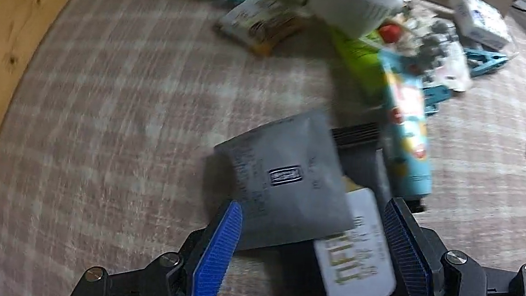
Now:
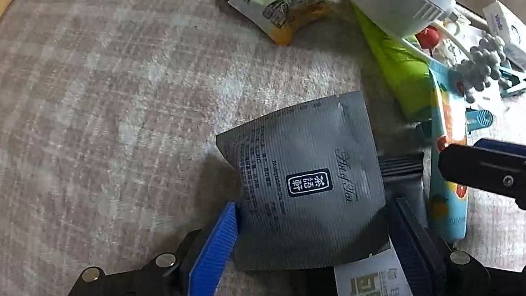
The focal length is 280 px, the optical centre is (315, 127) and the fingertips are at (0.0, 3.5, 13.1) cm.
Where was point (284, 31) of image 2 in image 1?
[265, 45]
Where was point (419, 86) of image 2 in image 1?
[373, 73]
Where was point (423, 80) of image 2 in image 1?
[376, 67]
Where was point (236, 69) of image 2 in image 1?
[231, 78]
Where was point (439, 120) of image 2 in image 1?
[389, 96]
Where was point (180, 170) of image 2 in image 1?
[192, 154]
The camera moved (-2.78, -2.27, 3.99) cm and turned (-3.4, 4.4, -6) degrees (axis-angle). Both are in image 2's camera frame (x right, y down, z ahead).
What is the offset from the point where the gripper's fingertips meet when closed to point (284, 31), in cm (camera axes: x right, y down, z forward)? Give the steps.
Same point in image 1: (265, 45)
Lens distortion: small
With the camera's turn undone = (265, 45) rotated by (3.4, -4.4, 6) degrees = (251, 19)
Disparity in x = 251 - 284 = -33 px
Pixels from centre = 251 - 315 = -64 px
Depth = (focal length * move right - pixels from centre * move ahead) / disparity = (280 * (-2.78) - (-64) * 3.99) / (-33) = (-778.4 - (-255.36)) / (-33) = -523.04 / (-33) = 15.8 cm
Right of the camera ~ -1.8 cm
Down from the camera ~ -5.7 cm
From the fingertips = (right, down, depth) - fingertips = (-1.8, -5.7, 15.8) - (0.0, 3.5, 13.1) = (-1.8, -9.2, 2.7) cm
Between the fingers? no
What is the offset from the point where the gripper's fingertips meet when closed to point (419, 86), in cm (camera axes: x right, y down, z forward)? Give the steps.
Same point in image 1: (373, 73)
Lens distortion: small
With the camera's turn undone = (373, 73) rotated by (3.4, -4.4, 6) degrees = (358, 62)
Disparity in x = 358 - 419 = -61 px
Pixels from centre = 358 - 315 = 43 px
Depth = (focal length * move right - pixels from centre * move ahead) / disparity = (280 * (-2.78) - 43 * 3.99) / (-61) = (-778.4 - 171.57) / (-61) = -949.97 / (-61) = 15.6 cm
Right of the camera ~ 6.1 cm
Down from the camera ~ -2.4 cm
From the fingertips = (right, down, depth) - fingertips = (6.1, -2.4, 15.6) - (0.0, 3.5, 13.1) = (6.1, -5.9, 2.5) cm
Between the fingers? no
